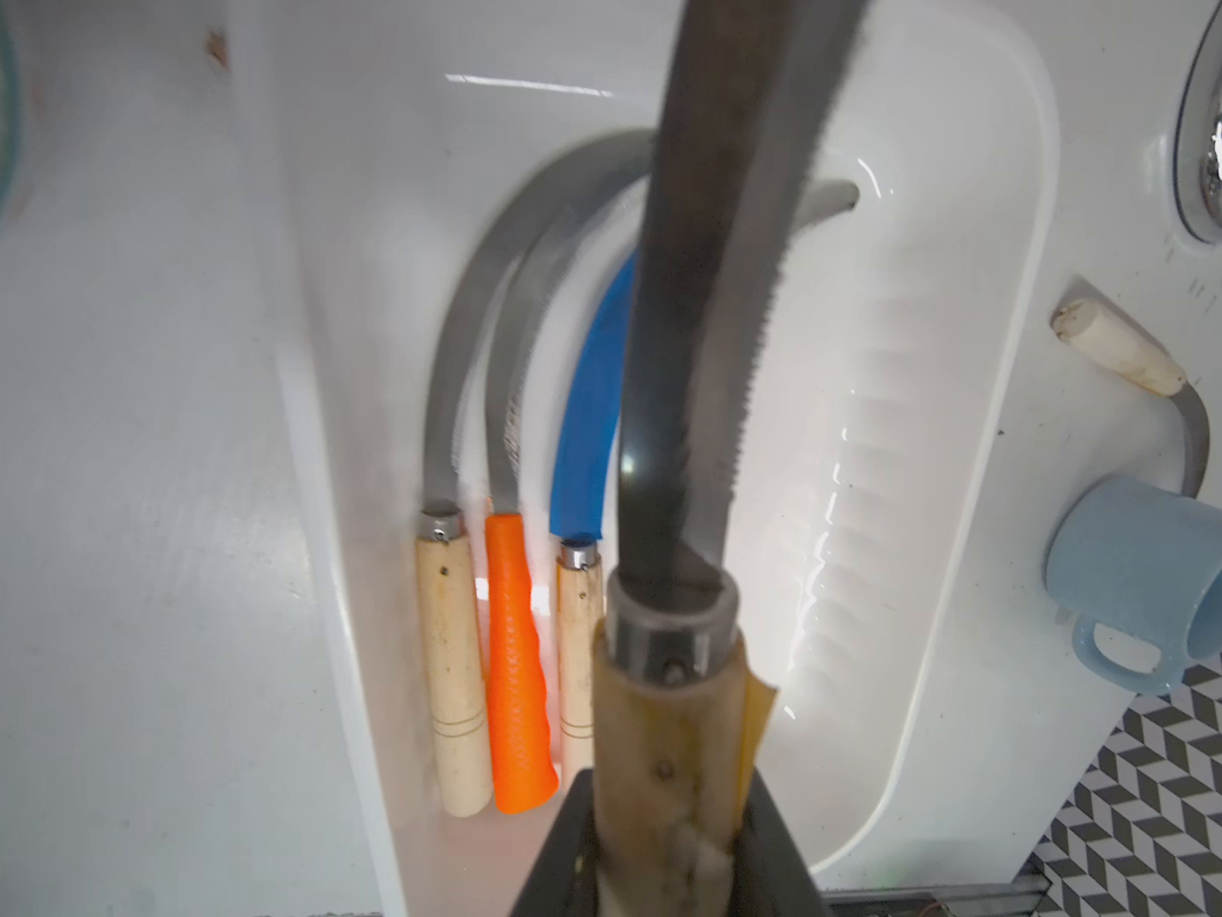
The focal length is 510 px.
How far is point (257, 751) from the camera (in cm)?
22.4
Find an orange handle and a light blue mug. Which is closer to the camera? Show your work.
Orange handle: pixel (515, 674), depth ≈ 24.1 cm
Light blue mug: pixel (1155, 578), depth ≈ 32.6 cm
Comparison: 24.1 < 32.6
Closer: orange handle
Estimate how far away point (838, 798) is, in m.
0.296
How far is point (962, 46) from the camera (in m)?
0.163
